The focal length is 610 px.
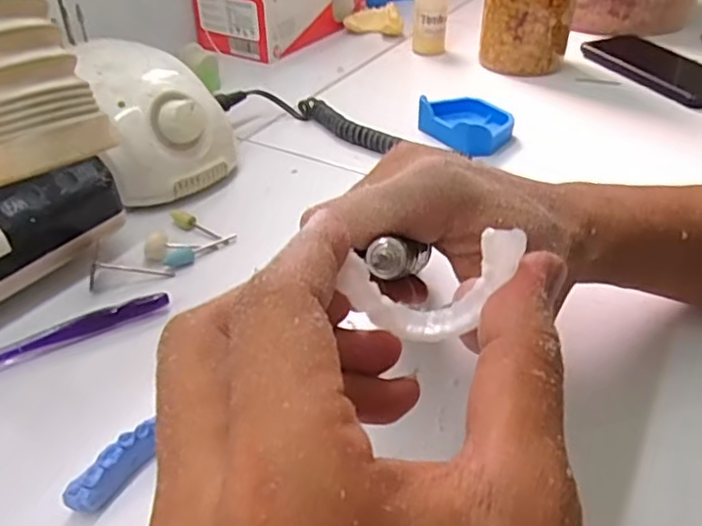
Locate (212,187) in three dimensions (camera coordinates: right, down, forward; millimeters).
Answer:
(-101, -56, 451)

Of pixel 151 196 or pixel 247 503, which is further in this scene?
pixel 151 196

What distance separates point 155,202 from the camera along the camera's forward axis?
424 millimetres

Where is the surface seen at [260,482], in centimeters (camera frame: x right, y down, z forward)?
(-1.5, 3.7, 10.4)

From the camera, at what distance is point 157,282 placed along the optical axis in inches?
14.52

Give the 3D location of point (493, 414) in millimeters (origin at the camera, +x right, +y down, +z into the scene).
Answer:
(33, 35, 142)

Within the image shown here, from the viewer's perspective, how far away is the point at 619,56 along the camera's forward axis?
0.63 meters

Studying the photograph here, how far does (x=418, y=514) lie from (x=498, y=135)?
0.42 meters

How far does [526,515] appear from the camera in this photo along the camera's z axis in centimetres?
12.7

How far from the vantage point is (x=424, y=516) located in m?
0.11

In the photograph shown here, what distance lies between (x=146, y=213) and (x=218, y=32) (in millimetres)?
333

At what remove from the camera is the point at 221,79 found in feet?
2.00

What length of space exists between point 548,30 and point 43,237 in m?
0.49

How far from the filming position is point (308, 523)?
102 mm

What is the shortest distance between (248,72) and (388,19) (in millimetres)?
194

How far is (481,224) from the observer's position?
0.23 metres

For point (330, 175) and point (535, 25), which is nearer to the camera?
point (330, 175)

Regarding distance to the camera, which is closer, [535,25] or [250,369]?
[250,369]

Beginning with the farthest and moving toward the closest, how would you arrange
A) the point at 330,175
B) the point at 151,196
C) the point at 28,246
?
the point at 330,175 > the point at 151,196 > the point at 28,246

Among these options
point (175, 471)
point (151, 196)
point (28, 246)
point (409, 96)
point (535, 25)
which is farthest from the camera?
point (409, 96)

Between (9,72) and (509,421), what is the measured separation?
221mm

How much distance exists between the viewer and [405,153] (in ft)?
0.83

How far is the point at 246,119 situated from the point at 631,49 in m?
0.41
